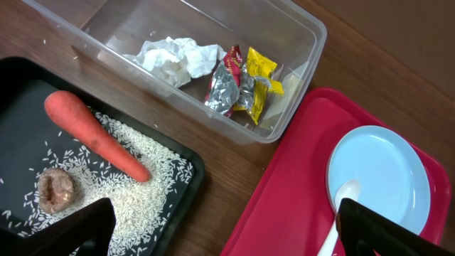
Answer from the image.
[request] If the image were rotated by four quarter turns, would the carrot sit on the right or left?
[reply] Left.
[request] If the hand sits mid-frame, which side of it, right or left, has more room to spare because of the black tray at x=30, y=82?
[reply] Right.
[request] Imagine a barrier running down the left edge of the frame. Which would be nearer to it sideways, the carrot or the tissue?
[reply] The carrot.
